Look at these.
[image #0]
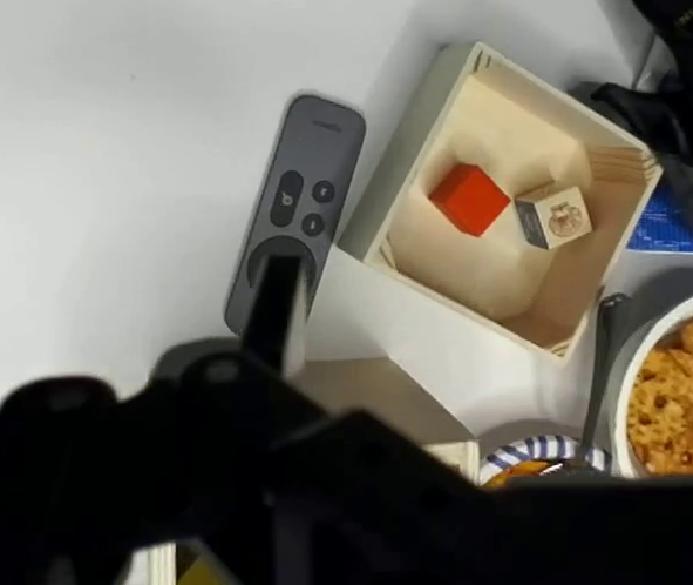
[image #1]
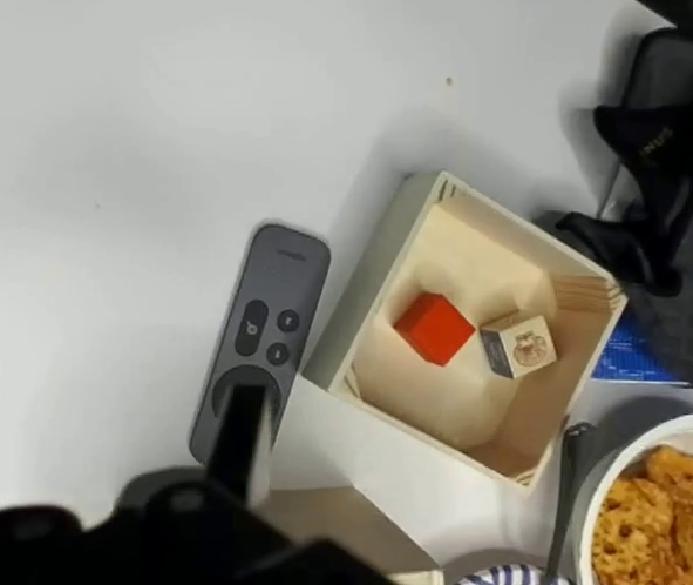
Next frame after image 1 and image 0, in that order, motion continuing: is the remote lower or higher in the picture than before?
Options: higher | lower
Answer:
higher
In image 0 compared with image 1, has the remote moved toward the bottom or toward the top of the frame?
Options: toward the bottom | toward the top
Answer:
toward the top
